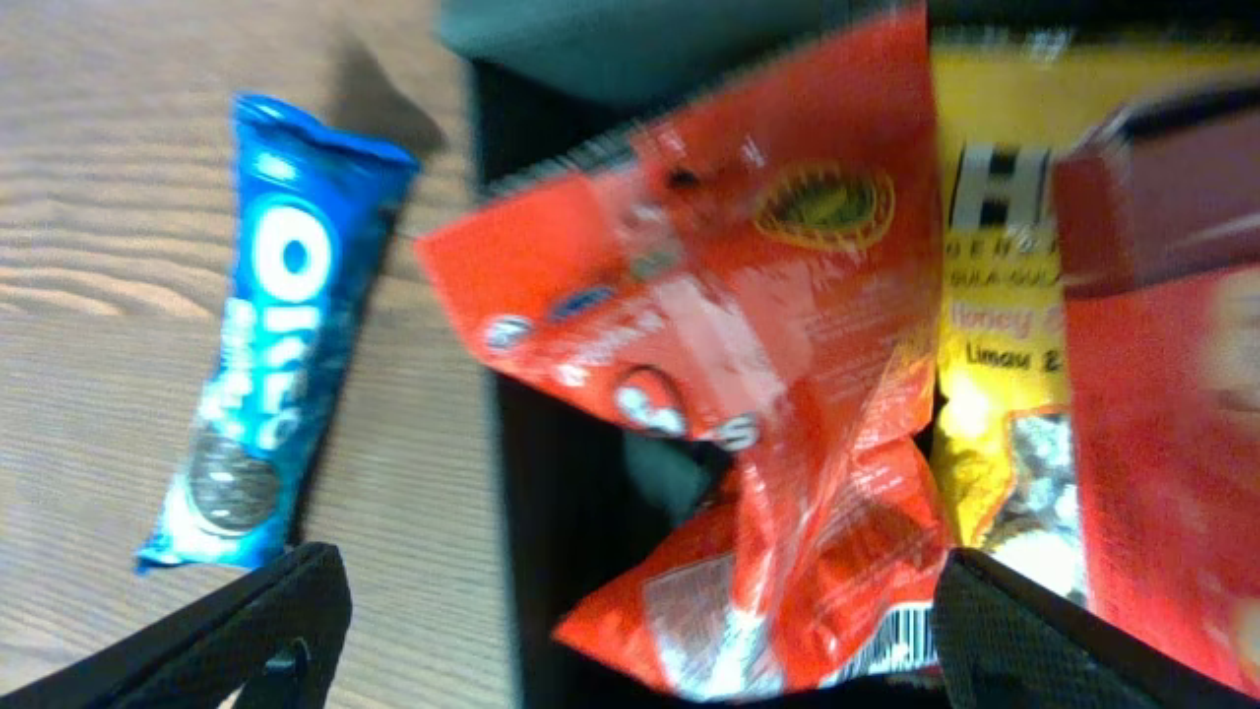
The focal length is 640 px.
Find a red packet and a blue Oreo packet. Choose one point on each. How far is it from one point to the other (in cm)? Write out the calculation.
Red packet: pixel (697, 286), depth ≈ 12.3 cm
Blue Oreo packet: pixel (321, 176), depth ≈ 20.2 cm
Gap in the image plane ≈ 12.0 cm
Depth gap = 20.2 - 12.3 = 7.9 cm
Distance = √(gap in the image plane² + depth gap²) = √(12.0² + 7.9²) = 14.4 cm
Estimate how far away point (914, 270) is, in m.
0.128
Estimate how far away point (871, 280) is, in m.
0.124
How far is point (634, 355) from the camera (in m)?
0.119
